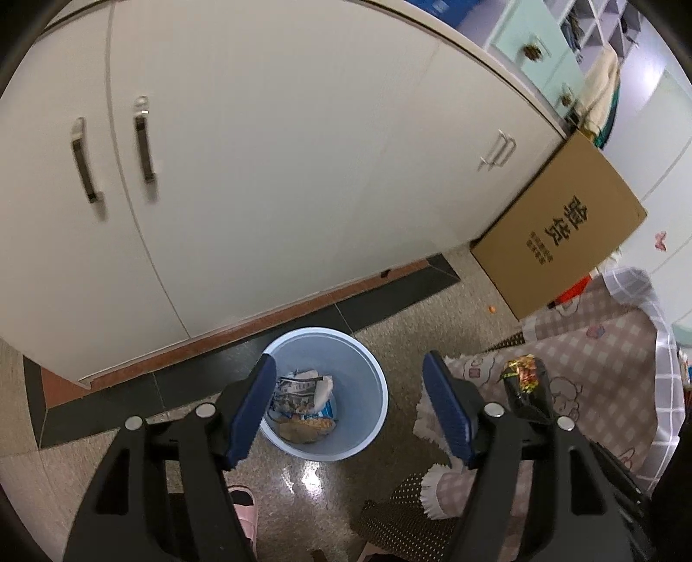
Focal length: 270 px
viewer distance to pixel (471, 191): 68.8 centimetres
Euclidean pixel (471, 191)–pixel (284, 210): 57.2 centimetres
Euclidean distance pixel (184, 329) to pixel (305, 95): 53.8 centimetres
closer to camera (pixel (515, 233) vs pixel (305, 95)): pixel (305, 95)
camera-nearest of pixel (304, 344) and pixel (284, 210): pixel (284, 210)
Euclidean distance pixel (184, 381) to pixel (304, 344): 37.4 centimetres
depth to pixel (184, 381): 57.9 centimetres
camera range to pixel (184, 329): 52.8 centimetres
